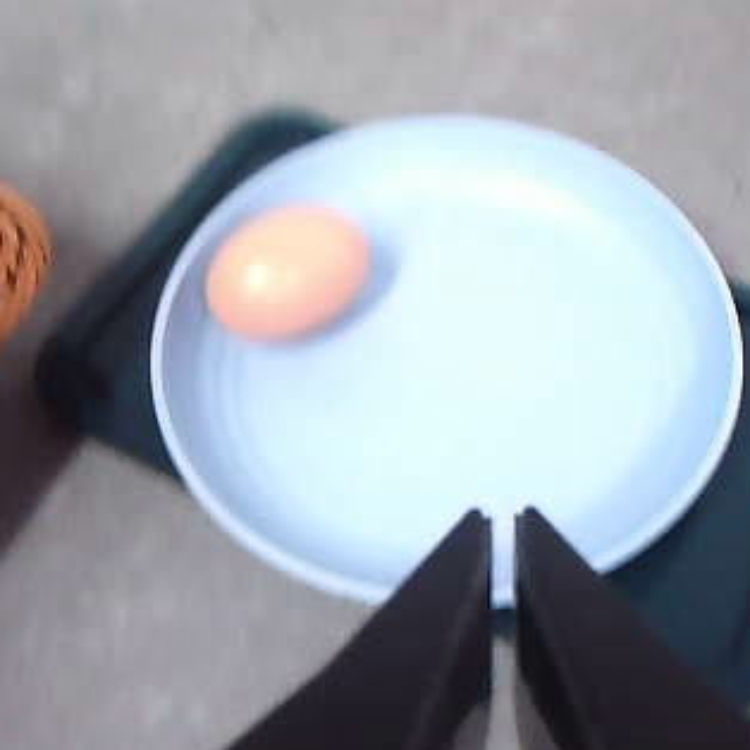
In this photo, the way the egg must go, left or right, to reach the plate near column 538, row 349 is right.
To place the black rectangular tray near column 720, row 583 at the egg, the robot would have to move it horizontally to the left in the image.
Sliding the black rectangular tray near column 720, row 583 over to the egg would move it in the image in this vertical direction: up.
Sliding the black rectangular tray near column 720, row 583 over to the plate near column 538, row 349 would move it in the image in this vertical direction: up.
